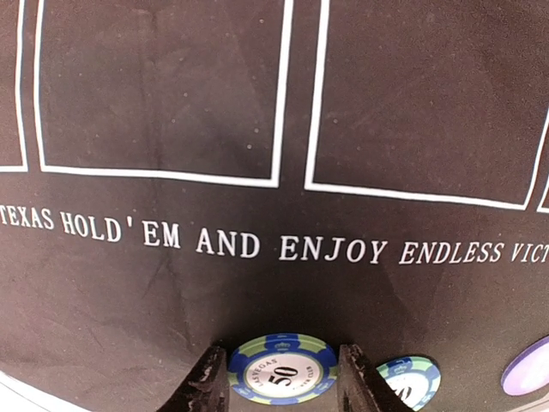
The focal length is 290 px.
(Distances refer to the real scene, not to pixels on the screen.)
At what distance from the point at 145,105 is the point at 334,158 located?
46 mm

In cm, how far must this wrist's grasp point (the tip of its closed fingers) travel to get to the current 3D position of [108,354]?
7.0

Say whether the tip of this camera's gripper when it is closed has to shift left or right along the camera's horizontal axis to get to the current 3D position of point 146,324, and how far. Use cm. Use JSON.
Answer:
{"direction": "left", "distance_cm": 4.6}

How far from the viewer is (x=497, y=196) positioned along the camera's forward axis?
2.65 inches

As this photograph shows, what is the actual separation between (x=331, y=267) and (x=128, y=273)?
0.059 m

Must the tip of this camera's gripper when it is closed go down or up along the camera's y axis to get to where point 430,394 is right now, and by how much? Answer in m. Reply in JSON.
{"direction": "down", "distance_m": 0.028}

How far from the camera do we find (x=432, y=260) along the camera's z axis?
0.075 metres

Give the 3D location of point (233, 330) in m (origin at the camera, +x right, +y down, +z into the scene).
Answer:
(-0.014, 0.039, 0.085)

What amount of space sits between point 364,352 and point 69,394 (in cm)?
15.2

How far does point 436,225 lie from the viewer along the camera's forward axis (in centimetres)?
7.1

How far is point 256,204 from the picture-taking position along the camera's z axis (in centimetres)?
6.9

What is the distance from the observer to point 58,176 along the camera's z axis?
67mm

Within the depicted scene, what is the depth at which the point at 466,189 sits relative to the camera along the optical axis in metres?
0.067

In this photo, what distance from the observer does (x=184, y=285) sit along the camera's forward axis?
7.9 cm

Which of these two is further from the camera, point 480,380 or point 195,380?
point 480,380

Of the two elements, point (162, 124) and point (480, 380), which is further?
point (480, 380)

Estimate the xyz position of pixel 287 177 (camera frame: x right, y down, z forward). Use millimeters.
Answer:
(2, -6, 67)

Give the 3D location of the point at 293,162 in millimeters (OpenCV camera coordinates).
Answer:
(3, -9, 66)

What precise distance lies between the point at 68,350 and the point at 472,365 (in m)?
0.178

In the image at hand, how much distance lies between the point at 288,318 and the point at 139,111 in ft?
0.228

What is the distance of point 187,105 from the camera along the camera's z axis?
0.200ft

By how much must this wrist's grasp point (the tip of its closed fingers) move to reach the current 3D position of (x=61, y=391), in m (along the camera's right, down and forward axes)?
(-0.121, 0.048, 0.013)

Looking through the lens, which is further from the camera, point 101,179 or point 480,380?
point 480,380

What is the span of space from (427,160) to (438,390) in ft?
0.352

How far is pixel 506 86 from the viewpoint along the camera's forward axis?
56 millimetres
